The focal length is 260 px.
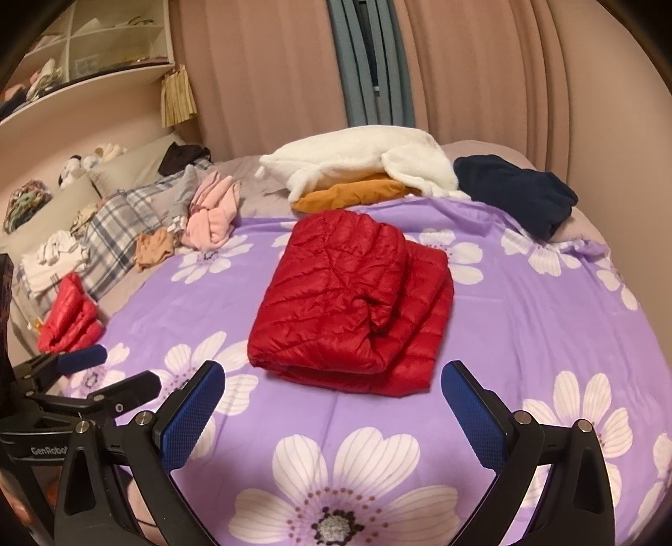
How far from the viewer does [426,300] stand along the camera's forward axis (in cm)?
31.9

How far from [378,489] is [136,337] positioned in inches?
22.77

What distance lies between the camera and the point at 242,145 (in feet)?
4.63

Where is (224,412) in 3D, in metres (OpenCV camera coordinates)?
(-0.158, 0.176, 0.313)

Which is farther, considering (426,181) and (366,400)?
(426,181)

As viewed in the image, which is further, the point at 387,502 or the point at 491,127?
the point at 491,127

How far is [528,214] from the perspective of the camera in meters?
0.45

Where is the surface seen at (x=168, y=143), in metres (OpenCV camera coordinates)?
(-1.072, -0.932, 1.211)

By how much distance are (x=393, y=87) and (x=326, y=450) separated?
4.739 feet

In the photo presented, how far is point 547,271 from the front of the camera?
1.356ft

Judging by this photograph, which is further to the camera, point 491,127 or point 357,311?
point 491,127

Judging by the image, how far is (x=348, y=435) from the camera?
0.27 meters

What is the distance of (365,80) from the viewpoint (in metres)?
1.01

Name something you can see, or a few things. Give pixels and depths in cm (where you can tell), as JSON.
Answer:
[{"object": "sheet", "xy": [524, 336], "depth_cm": 31.6}, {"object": "teal-grey drape", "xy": [360, 55]}]

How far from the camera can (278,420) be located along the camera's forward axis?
300 millimetres

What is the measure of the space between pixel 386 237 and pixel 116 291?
3.008 ft

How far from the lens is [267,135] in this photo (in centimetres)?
134.3
